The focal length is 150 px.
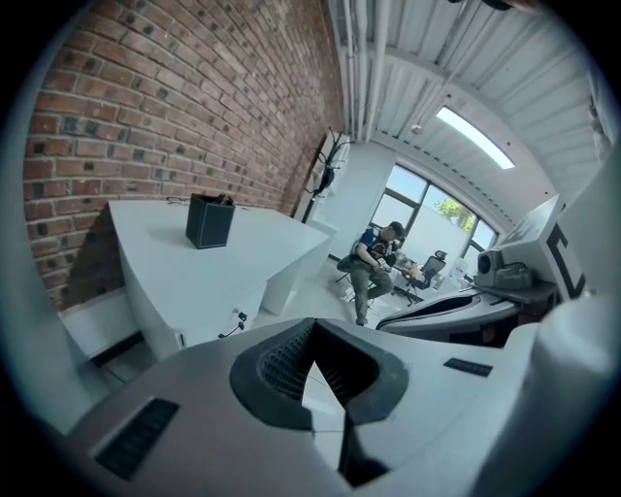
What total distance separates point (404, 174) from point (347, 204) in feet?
4.70

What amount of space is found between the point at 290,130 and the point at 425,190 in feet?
10.04

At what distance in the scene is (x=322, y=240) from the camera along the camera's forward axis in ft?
3.21

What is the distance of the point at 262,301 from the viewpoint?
3.646 feet

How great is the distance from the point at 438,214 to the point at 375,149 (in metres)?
1.96

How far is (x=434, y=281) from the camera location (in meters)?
2.69

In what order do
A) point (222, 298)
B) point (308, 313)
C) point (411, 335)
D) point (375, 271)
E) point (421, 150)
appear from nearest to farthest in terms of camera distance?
point (411, 335), point (222, 298), point (308, 313), point (375, 271), point (421, 150)

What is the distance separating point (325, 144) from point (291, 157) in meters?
0.61

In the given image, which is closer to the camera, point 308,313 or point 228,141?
point 228,141

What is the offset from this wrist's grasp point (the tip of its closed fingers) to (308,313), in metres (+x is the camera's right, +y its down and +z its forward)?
(-0.054, 0.568, 1.182)

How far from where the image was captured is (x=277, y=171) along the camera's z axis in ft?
3.80

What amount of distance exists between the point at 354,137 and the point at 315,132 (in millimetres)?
1603

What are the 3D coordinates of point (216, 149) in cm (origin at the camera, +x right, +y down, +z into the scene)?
(-47.4, -48.1, 56.9)

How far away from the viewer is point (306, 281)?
1802 millimetres

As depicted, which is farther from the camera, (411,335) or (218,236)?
(218,236)

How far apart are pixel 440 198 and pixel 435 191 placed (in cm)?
18.9

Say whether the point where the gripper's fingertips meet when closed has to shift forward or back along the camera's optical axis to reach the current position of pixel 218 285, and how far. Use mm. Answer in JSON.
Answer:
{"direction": "forward", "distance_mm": 127}

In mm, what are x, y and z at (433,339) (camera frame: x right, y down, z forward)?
(76, 59, 67)

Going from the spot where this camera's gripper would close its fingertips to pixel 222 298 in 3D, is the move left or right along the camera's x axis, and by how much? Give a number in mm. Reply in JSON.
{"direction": "left", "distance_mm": 160}

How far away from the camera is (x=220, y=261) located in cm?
30.2

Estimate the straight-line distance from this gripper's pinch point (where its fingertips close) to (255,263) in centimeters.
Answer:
30.2

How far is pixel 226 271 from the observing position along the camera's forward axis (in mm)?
283

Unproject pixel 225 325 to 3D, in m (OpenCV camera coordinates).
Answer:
(-0.228, 0.208, 0.323)

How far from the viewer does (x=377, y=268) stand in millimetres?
1572

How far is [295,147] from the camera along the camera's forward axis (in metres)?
1.22

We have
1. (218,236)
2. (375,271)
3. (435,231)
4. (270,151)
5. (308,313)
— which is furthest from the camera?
(435,231)

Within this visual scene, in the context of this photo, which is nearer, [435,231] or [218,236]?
[218,236]
